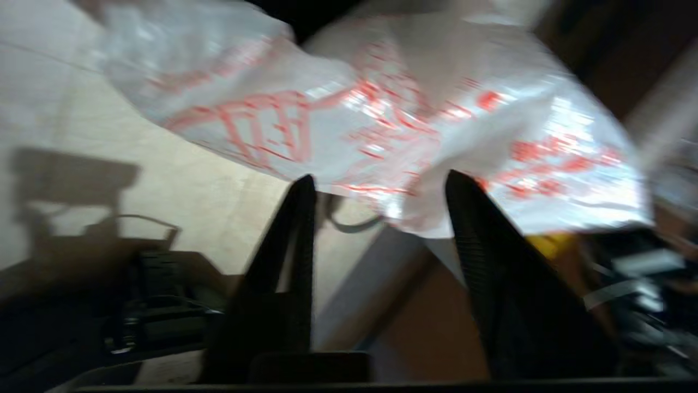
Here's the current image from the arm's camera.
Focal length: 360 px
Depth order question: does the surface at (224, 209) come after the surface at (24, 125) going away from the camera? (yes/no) yes
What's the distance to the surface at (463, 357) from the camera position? 46.1 in
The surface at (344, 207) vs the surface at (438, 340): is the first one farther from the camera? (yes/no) no
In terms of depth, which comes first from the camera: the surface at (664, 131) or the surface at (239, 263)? the surface at (664, 131)
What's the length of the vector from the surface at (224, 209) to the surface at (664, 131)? 31.8 in
